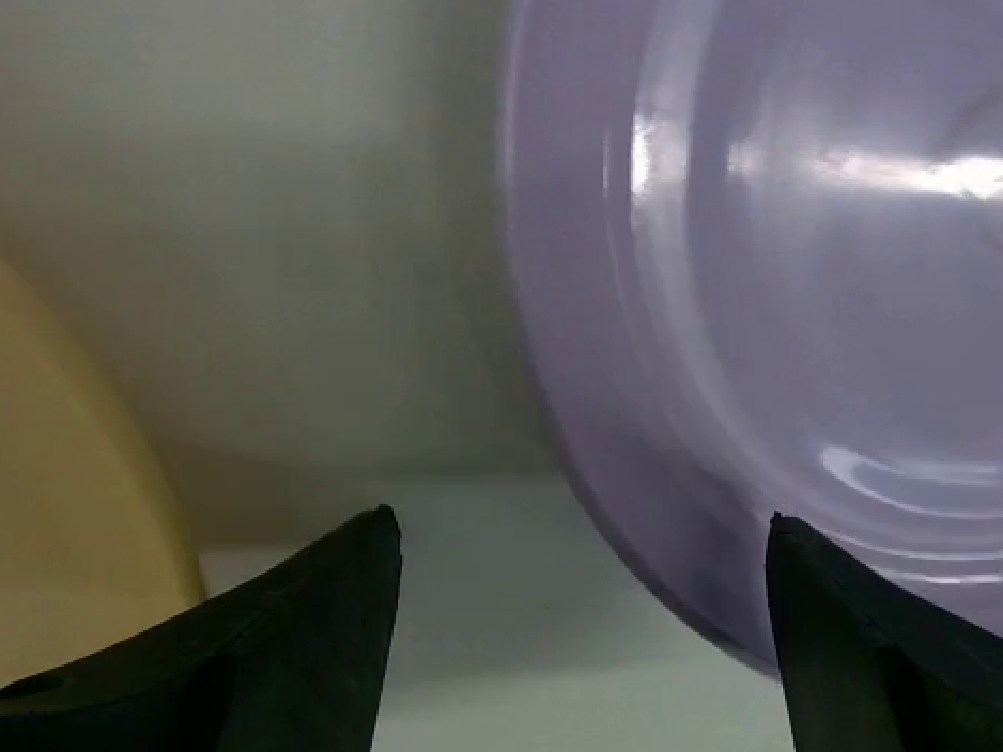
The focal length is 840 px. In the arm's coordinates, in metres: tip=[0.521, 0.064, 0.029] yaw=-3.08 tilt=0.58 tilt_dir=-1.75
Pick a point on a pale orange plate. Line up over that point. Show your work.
Pale orange plate: at (20, 535)
Spot straight below the gripper: (585, 524)
Offset right in the image ≈ -0.090 m
Offset up in the image ≈ 0.008 m
Image right, in the arm's axes = (cos(yaw), sin(yaw)) = (cos(-3.08), sin(-3.08)) = (-0.998, -0.062)
Image up, in the arm's axes = (-sin(yaw), cos(yaw)) = (0.062, -0.998)
Move = offset right × image right + offset up × image up = -0.090 × (-0.998, -0.062) + 0.008 × (0.062, -0.998) = (0.090, -0.002) m
Goal = tip + move = (0.521, 0.064) + (0.090, -0.002) = (0.611, 0.062) m
Length of the move = √(0.090² + (-0.002)²) = 0.090 m
Lined up before moving (within 0.02 m)? 0.090 ≥ 0.02, so no
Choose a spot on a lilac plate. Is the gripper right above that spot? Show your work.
Lilac plate: at (939, 236)
Spot straight below the gripper: (585, 524)
Offset right in the image ≈ 0.061 m
Offset up in the image ≈ 0.050 m
Image right, in the arm's axes = (cos(yaw), sin(yaw)) = (cos(-3.08), sin(-3.08)) = (-0.998, -0.062)
Image up, in the arm's axes = (-sin(yaw), cos(yaw)) = (0.062, -0.998)
Move = offset right × image right + offset up × image up = 0.061 × (-0.998, -0.062) + 0.050 × (0.062, -0.998) = (-0.058, -0.054) m
Goal = tip + move = (0.521, 0.064) + (-0.058, -0.054) = (0.463, 0.010) m
Length of the move = √((-0.058)² + (-0.054)²) = 0.079 m
Lined up (within 0.02 m)? 0.079 ≥ 0.02, so no
